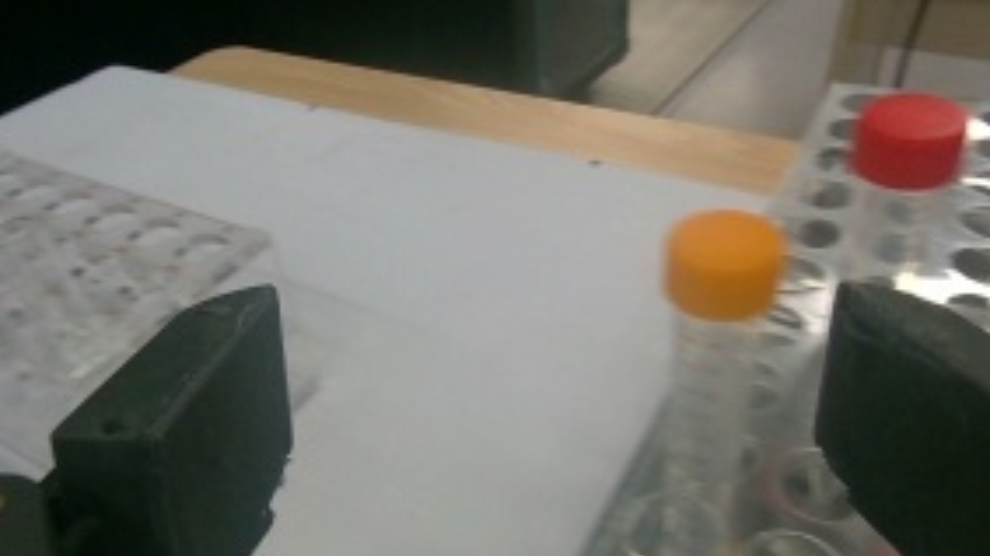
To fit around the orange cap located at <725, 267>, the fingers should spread 19 mm.
